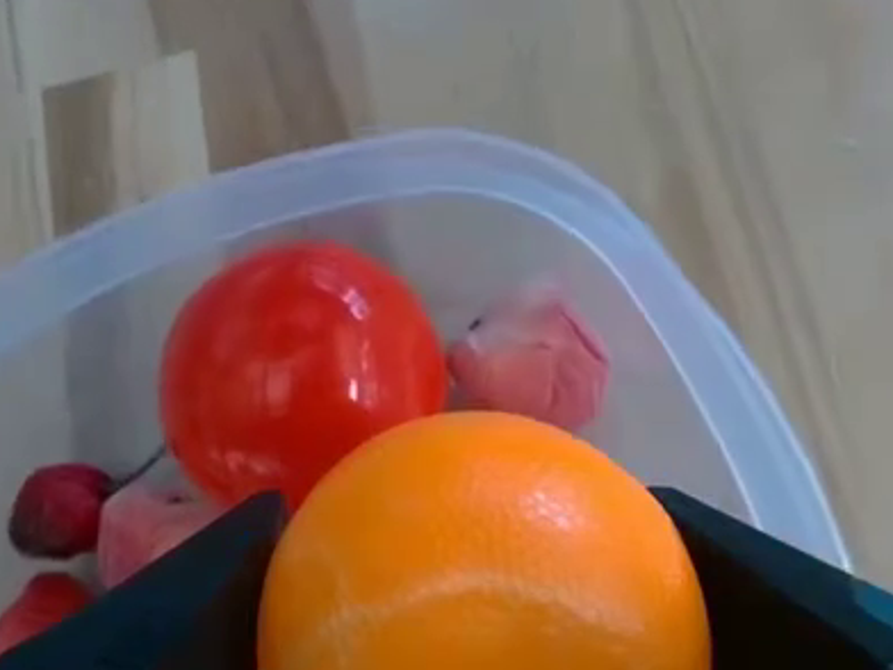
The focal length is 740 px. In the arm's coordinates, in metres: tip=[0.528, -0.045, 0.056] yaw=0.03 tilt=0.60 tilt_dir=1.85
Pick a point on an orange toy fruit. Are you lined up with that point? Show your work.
Orange toy fruit: pixel (481, 600)
Spot straight below the gripper: (474, 524)
Gap right in the image ≈ 0.003 m
Gap up in the image ≈ -0.008 m
Image right, in the arm's axes = (cos(yaw), sin(yaw)) = (cos(0.03), sin(0.03)) = (1.000, 0.030)
Image up, in the arm's axes = (-sin(yaw), cos(yaw)) = (-0.030, 1.000)
Move = gap right × image right + gap up × image up = 0.003 × (1.000, 0.030) + (-0.008) × (-0.030, 1.000) = (0.003, -0.008) m
New position = tip + move = (0.528, -0.045) + (0.003, -0.008) = (0.531, -0.053) m
Distance to move = √(0.003² + (-0.008)²) = 0.009 m
Lined up (within 0.02 m)? 0.009 < 0.02, so yes
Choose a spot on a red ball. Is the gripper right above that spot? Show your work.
Red ball: pixel (301, 361)
Spot straight below the gripper: (474, 524)
Gap right in the image ≈ -0.029 m
Gap up in the image ≈ 0.027 m
Image right, in the arm's axes = (cos(yaw), sin(yaw)) = (cos(0.03), sin(0.03)) = (1.000, 0.030)
Image up, in the arm's axes = (-sin(yaw), cos(yaw)) = (-0.030, 1.000)
Move = gap right × image right + gap up × image up = -0.029 × (1.000, 0.030) + 0.027 × (-0.030, 1.000) = (-0.030, 0.026) m
New position = tip + move = (0.528, -0.045) + (-0.030, 0.026) = (0.498, -0.019) m
Distance to move = √((-0.030)² + 0.026²) = 0.040 m
Lined up (within 0.02 m)? 0.040 ≥ 0.02, so no
